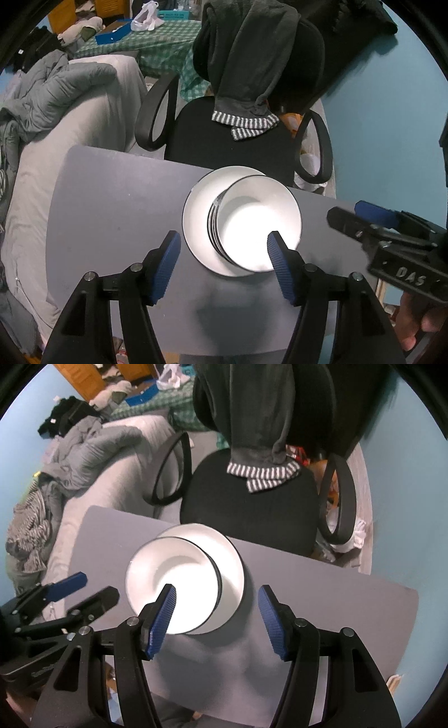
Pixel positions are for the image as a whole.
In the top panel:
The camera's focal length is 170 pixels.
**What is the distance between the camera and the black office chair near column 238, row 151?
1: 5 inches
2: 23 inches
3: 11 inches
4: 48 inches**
2

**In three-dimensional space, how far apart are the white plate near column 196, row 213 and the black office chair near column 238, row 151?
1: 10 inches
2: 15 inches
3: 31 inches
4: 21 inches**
2

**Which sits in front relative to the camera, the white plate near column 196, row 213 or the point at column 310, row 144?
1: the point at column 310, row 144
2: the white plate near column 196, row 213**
2

